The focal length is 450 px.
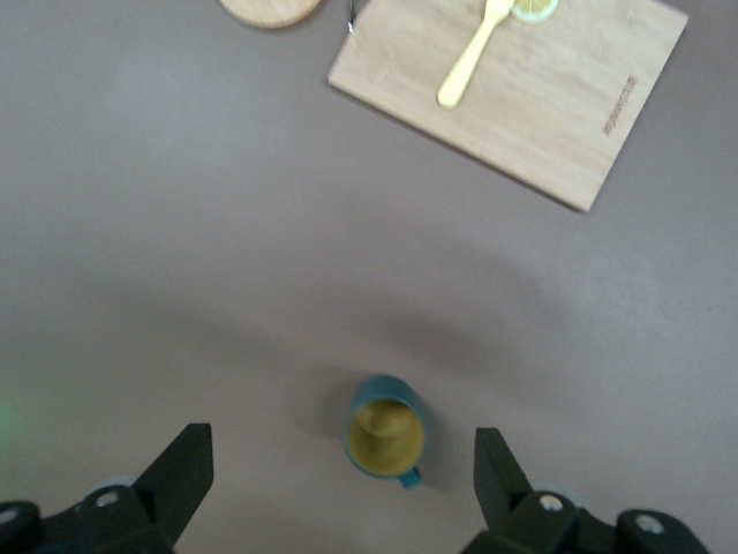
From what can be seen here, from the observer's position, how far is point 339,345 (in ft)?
1.715

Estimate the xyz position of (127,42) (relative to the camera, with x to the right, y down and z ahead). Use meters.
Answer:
(-0.282, -0.276, 0.510)

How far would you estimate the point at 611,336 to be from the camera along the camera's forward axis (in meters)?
0.518

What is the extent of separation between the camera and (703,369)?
1.700 feet

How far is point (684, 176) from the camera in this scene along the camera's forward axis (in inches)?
19.96

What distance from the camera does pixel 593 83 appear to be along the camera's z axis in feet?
1.626

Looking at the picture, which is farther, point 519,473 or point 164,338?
point 164,338

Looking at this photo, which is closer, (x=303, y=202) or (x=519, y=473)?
(x=519, y=473)

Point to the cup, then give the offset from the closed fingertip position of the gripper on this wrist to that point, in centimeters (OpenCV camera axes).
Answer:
(388, 427), offset (2.9, 10.9, 36.2)

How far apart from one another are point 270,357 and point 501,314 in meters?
0.274

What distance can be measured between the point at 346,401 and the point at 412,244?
0.199 meters

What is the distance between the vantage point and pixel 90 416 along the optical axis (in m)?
0.530

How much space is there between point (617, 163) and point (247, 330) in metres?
0.468

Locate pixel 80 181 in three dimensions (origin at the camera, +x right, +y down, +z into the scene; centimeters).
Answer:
(-34.1, -11.7, 51.7)

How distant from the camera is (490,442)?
5.55 inches

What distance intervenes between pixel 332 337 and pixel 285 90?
0.289 m

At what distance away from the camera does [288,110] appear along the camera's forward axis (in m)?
0.511
